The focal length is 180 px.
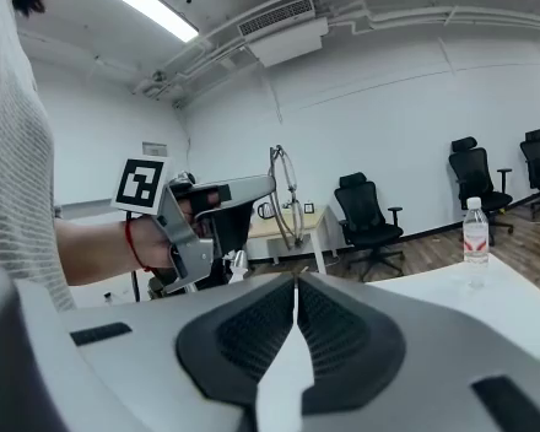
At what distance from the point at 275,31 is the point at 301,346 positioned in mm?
2667

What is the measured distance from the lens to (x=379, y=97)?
6.066ft

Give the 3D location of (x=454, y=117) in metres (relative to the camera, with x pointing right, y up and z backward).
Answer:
(2.406, 1.208, -1.495)

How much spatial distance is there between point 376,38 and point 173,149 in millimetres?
3626

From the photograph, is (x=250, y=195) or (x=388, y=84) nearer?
(x=250, y=195)

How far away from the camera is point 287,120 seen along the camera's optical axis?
7.833ft

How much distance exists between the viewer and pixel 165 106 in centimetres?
269.6

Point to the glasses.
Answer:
[286,183]

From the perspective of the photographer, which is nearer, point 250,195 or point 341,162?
point 250,195

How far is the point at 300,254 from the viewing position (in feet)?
9.072

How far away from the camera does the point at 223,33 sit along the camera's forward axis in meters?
1.758

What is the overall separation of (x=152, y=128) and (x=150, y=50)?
1149 millimetres

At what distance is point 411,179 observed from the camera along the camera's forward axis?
1.943 meters

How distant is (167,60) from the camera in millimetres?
1775

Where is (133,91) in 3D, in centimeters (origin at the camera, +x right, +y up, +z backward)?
(-213.5, 174.4, -211.4)

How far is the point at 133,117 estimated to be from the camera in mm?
2208

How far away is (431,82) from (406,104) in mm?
528

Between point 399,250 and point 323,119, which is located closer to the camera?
point 399,250
